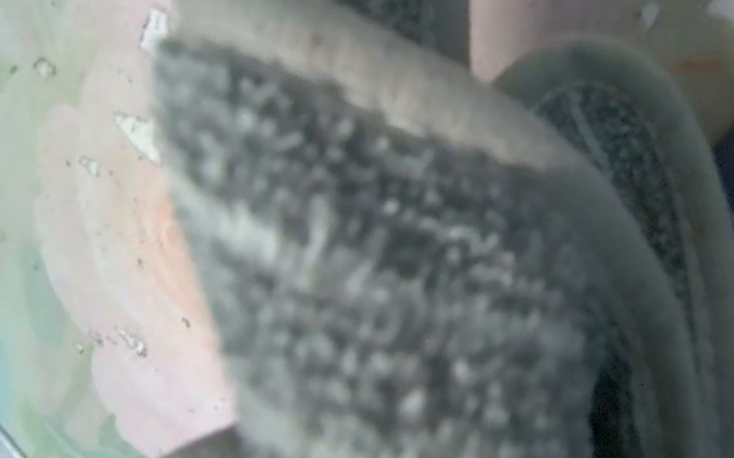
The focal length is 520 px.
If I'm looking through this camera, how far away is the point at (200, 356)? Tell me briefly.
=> About 15.1 cm.
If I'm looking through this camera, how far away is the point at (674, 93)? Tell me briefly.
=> About 7.1 cm.
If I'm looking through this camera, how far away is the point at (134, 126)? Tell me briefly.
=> About 14.4 cm.
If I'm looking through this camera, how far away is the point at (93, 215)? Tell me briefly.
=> About 16.0 cm.
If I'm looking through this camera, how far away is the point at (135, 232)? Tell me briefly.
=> About 15.3 cm.
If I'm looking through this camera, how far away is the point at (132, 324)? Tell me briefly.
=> About 16.2 cm.
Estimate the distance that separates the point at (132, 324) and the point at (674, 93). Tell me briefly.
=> Around 14.7 cm.
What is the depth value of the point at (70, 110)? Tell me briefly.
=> Roughly 15.5 cm from the viewpoint.
